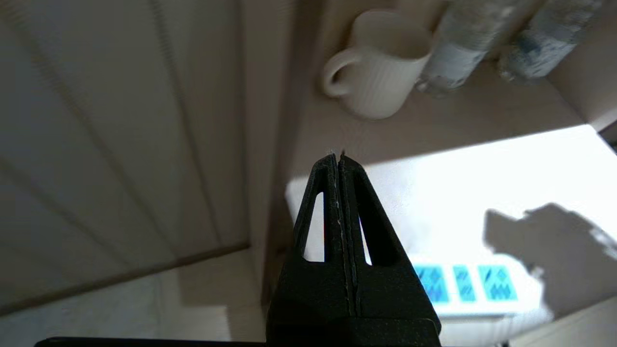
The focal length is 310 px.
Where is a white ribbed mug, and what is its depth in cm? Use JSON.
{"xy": [376, 81], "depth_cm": 35.1}
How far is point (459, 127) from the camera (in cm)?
42.3
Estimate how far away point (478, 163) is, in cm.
39.0
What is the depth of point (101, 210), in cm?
48.1
